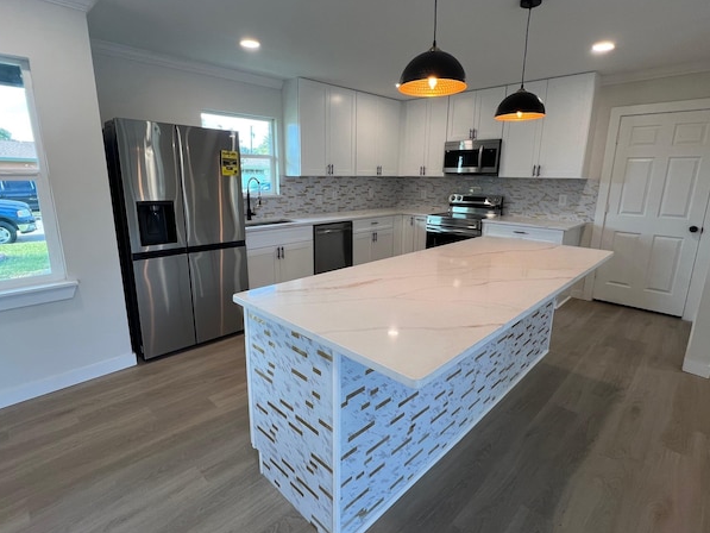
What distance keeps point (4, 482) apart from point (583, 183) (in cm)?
502

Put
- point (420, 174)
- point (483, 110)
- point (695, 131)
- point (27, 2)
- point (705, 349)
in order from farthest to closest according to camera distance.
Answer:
1. point (420, 174)
2. point (483, 110)
3. point (695, 131)
4. point (705, 349)
5. point (27, 2)

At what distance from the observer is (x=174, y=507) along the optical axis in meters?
1.58

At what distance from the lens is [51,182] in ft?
7.07

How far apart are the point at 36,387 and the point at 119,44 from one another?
254cm

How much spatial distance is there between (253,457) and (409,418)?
2.81ft

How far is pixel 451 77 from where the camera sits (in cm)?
151

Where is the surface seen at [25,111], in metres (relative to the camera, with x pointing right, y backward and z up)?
(-1.89, -2.08, 0.89)

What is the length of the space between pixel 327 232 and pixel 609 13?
2.92m

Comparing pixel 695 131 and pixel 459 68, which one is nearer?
pixel 459 68

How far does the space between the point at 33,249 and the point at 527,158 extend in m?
4.26

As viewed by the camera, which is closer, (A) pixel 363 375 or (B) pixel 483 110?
(A) pixel 363 375

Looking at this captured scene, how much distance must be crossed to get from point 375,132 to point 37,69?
10.9 feet

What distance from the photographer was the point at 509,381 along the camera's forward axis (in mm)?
2388

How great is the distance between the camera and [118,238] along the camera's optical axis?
104 inches

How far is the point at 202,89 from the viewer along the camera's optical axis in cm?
342

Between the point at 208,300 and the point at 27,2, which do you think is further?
the point at 208,300

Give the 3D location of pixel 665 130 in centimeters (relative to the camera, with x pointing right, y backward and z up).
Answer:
(293, -339, 129)

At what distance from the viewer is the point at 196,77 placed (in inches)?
132

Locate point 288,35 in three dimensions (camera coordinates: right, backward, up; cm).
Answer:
(-48, -257, 166)

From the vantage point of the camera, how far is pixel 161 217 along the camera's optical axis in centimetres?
267

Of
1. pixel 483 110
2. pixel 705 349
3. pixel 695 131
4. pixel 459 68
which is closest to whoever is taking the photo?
pixel 459 68

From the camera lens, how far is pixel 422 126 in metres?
4.68
